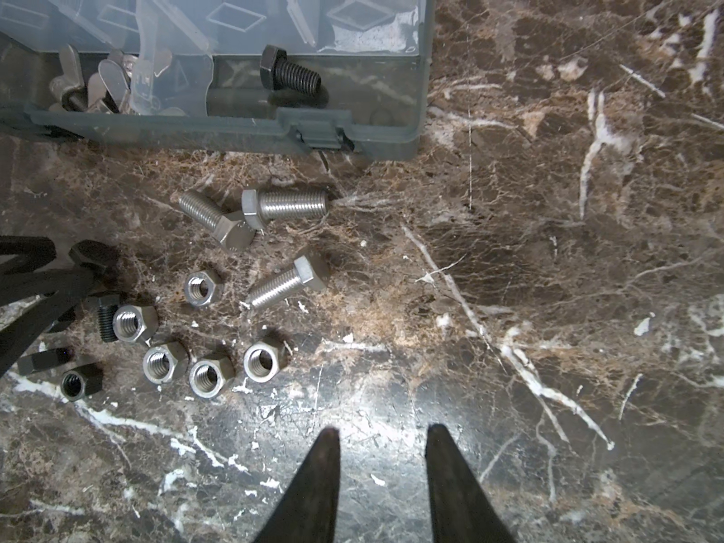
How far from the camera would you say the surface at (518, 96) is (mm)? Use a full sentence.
The distance between the lens and the surface at (518, 96) is 181 mm.
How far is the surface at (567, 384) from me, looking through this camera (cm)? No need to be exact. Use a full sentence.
In camera coordinates, the surface at (567, 384) has a depth of 17 cm.
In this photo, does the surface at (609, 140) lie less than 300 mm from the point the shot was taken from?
Yes.
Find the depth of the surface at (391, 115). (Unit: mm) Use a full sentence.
The depth of the surface at (391, 115) is 195 mm.
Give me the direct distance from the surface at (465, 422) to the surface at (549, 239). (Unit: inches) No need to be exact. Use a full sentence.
The distance separating the surface at (465, 422) and the surface at (549, 239) is roughly 5 in.
